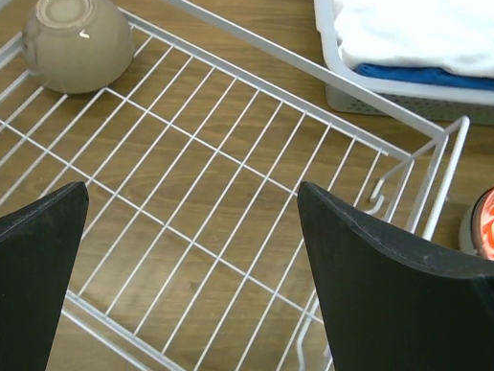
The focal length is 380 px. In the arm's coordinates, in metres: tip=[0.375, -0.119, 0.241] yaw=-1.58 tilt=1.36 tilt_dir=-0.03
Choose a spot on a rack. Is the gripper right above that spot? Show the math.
Rack: at (190, 274)
Going straight down, the gripper lands at: (183, 278)
Offset right in the image ≈ 0.007 m
Offset up in the image ≈ 0.004 m
Image right, in the arm's axes = (cos(yaw), sin(yaw)) = (cos(-1.58), sin(-1.58)) = (-0.009, -1.000)
Image up, in the arm's axes = (-sin(yaw), cos(yaw)) = (1.000, -0.009)
Move = offset right × image right + offset up × image up = 0.007 × (-0.009, -1.000) + 0.004 × (1.000, -0.009) = (0.004, -0.007) m
Target = tip + move = (0.375, -0.119) + (0.004, -0.007) = (0.379, -0.126) m
Distance to move = √(0.004² + (-0.007)²) = 0.008 m
Lined up (within 0.02 m)? 0.008 < 0.02, so yes
